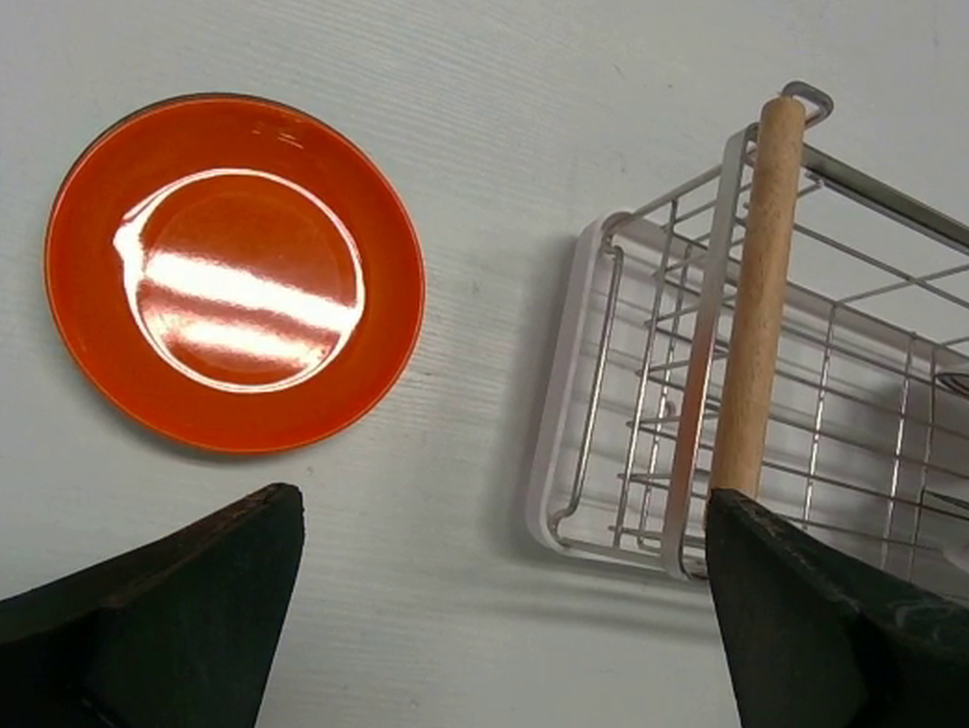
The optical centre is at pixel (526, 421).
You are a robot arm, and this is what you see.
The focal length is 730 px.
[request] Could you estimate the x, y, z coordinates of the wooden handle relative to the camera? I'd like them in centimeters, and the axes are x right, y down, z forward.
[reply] [6.7, -0.2, 22.3]
